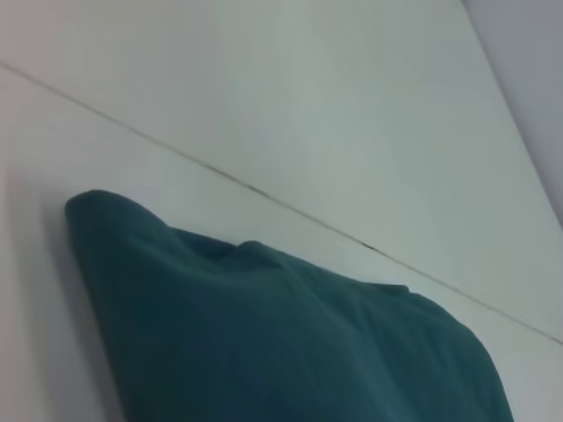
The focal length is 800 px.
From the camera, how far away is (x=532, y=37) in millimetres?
1043

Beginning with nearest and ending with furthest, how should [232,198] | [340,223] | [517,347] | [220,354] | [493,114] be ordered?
[220,354]
[232,198]
[340,223]
[517,347]
[493,114]

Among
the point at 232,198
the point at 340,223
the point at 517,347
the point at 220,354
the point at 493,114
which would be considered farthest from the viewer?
the point at 493,114

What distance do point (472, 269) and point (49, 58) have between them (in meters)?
0.397

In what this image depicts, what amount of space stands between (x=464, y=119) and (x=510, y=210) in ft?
0.365

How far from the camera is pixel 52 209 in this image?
0.317 metres

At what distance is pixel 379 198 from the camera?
0.573m

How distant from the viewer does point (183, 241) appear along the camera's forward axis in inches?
13.80

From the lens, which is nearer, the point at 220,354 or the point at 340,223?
the point at 220,354

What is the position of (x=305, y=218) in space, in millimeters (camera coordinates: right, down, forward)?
(14, 4, 473)

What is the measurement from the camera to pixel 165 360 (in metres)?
0.282

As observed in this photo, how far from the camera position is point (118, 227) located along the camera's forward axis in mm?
305

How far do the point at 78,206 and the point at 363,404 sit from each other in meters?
0.133

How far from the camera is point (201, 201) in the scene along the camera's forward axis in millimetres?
399

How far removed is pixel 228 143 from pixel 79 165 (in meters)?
0.121

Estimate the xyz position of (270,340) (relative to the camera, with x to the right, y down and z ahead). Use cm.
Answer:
(-0.4, 4.7, 28.8)

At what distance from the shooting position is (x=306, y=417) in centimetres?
27.2

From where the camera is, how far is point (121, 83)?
399mm

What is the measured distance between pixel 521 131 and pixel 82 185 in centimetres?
78.7

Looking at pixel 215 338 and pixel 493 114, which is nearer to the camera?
pixel 215 338

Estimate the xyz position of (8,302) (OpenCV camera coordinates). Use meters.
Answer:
(-0.093, 0.032, 0.278)

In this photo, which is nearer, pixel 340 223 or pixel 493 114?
pixel 340 223

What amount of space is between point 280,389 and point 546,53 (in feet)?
2.815
